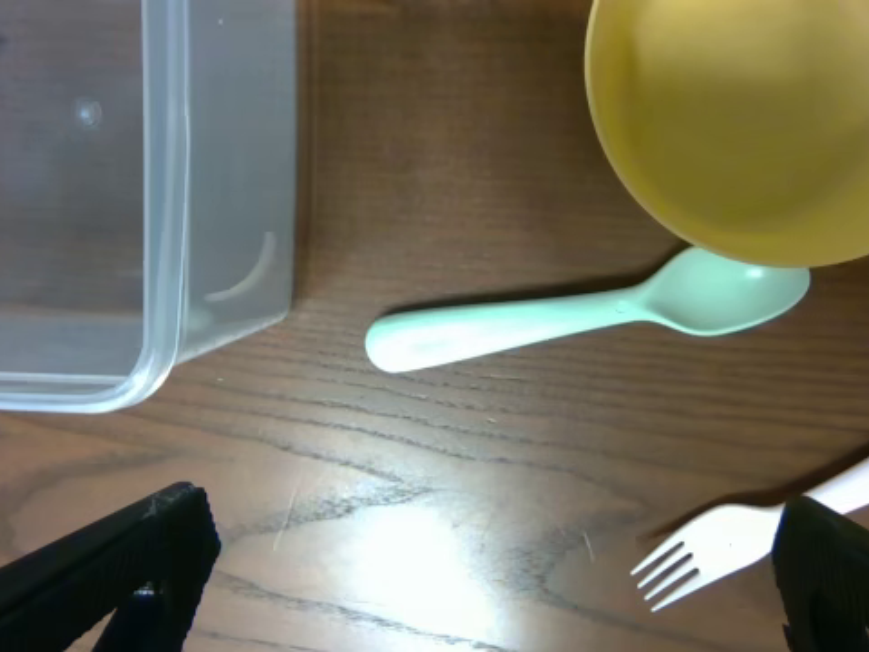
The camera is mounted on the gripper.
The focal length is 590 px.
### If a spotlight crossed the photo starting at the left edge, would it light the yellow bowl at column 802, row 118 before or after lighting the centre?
After

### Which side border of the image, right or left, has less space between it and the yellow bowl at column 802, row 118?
Right

